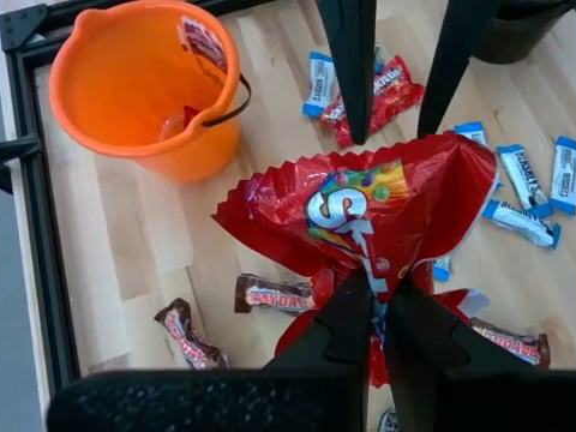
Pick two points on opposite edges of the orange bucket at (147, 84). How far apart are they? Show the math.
True size ≈ 17.2 cm
Edge pixels: (60, 48), (238, 111)
Apparent size = sqrt((238 - 60)^2 + (111 - 48)^2) = 189 px
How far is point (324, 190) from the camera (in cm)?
9.2
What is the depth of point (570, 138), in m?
0.476
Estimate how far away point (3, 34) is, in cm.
49.7
